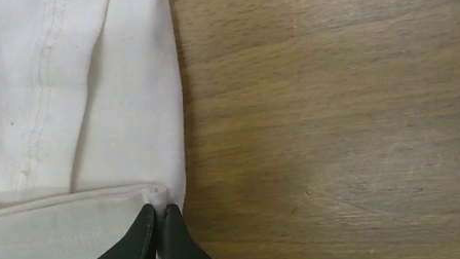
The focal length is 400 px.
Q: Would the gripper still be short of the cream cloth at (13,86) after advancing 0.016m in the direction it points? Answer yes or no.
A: yes
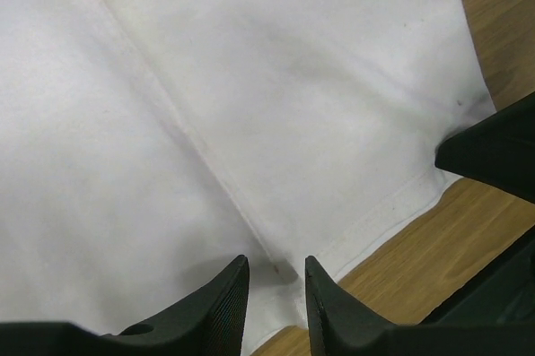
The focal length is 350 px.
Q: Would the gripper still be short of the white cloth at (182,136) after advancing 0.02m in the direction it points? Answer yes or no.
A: yes
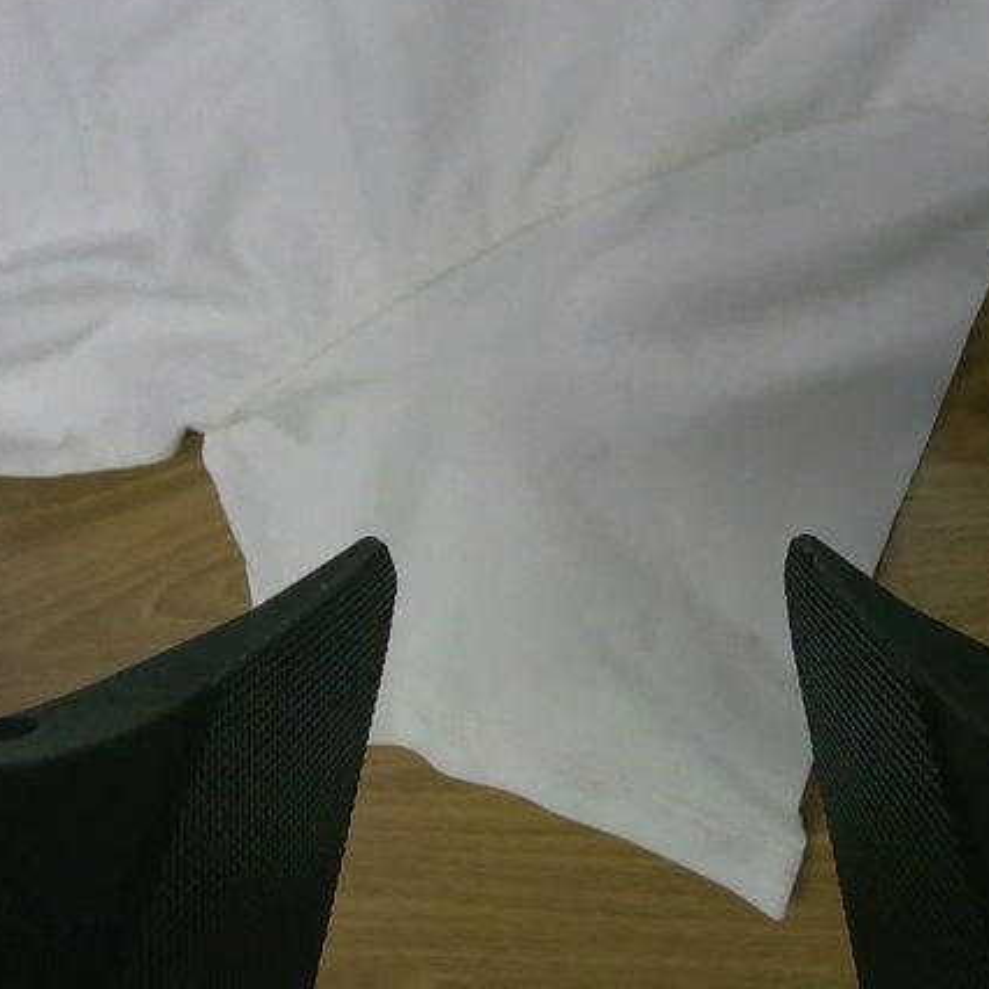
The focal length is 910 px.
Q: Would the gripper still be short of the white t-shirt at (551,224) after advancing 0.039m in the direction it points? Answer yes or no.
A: yes
